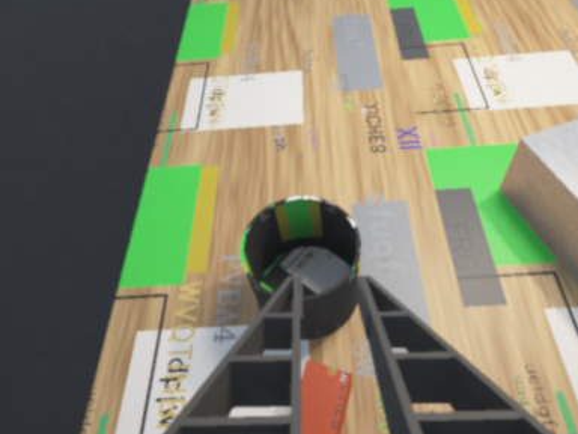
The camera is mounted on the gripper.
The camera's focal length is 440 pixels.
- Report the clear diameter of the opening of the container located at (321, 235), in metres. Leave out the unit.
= 0.076
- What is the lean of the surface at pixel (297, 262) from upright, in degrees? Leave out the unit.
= 90
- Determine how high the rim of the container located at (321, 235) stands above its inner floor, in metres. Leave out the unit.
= 0.066
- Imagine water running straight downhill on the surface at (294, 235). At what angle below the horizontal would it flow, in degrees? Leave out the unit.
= 90
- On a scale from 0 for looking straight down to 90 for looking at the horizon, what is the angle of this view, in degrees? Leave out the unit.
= 36
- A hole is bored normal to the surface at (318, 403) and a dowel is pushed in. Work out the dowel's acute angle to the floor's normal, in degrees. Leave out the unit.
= 0
